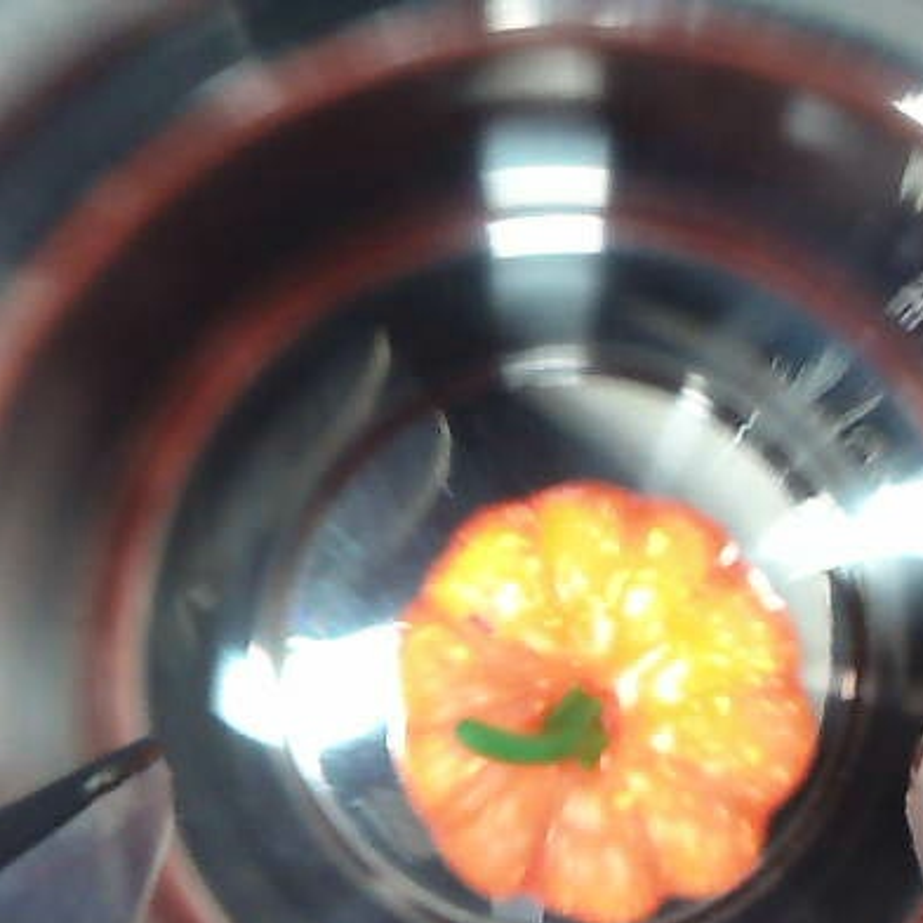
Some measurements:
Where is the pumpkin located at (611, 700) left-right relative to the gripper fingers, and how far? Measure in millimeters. right 11 mm
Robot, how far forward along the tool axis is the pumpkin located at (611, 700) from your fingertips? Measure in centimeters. 3.8 cm
